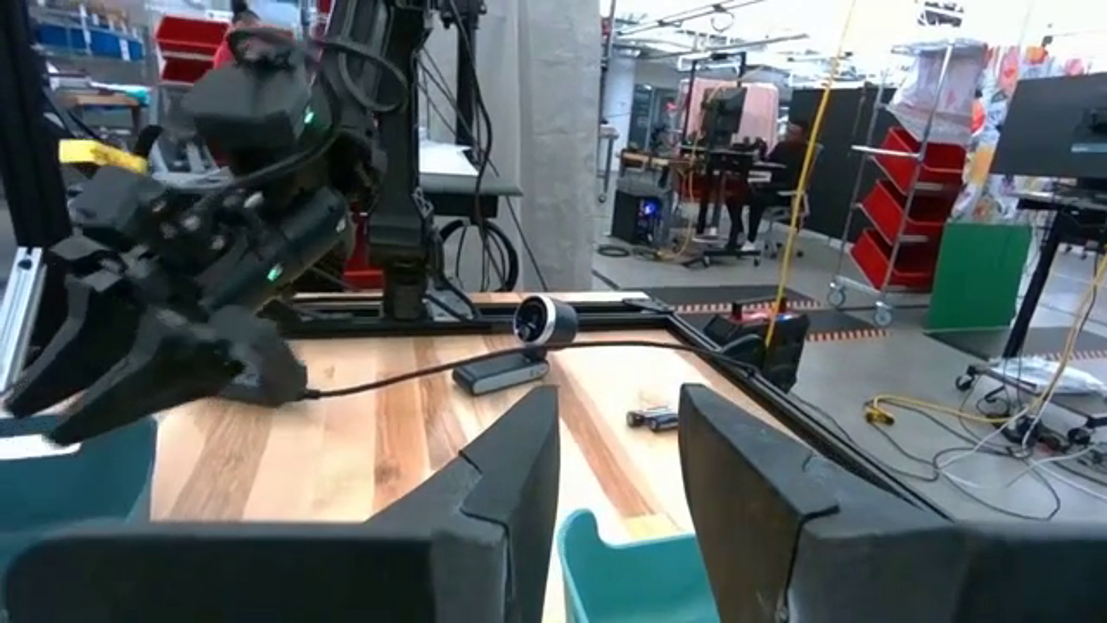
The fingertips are 23.3 cm off the table.
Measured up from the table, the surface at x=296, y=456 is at 0.0 cm.
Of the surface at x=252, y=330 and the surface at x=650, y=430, the surface at x=650, y=430 is lower.
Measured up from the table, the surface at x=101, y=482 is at 3.9 cm.
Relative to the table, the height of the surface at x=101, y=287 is 17.1 cm.
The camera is 28.7 cm above the table.
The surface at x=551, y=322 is 6.7 cm above the table.
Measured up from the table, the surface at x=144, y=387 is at 13.0 cm.
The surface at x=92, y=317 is 15.5 cm above the table.
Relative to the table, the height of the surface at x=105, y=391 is 13.4 cm.
